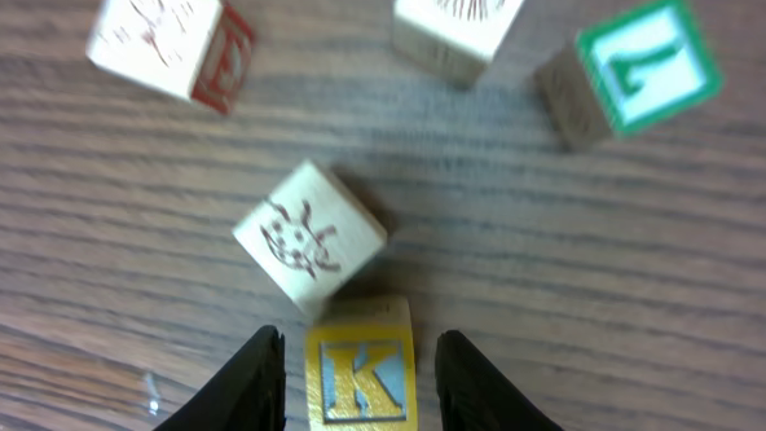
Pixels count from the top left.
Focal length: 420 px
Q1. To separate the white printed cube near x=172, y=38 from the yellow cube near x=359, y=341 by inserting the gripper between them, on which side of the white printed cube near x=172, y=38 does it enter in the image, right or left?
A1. Right

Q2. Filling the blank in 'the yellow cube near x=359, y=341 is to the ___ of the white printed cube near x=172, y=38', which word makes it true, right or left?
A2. Right

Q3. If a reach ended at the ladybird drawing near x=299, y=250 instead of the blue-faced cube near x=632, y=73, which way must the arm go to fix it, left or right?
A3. Right

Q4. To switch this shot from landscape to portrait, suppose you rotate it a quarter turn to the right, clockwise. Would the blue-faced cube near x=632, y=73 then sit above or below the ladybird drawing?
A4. Below

